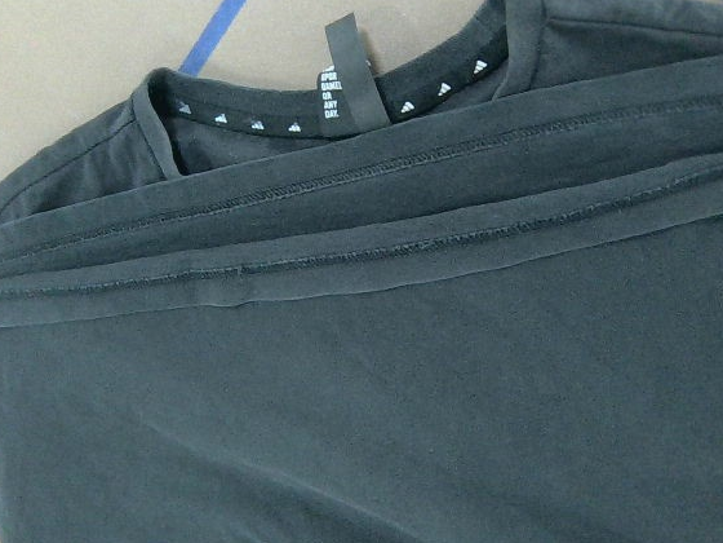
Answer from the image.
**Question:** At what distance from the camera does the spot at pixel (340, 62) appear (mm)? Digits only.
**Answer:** 289

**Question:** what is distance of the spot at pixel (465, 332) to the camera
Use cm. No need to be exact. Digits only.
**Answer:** 29

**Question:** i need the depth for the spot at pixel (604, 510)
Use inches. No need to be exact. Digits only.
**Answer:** 11

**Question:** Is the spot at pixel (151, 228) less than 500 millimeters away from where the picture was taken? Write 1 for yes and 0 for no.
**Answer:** 1

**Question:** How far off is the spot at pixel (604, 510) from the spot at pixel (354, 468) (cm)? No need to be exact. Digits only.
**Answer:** 13

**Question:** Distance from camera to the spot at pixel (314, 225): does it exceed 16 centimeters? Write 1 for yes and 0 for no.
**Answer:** 1

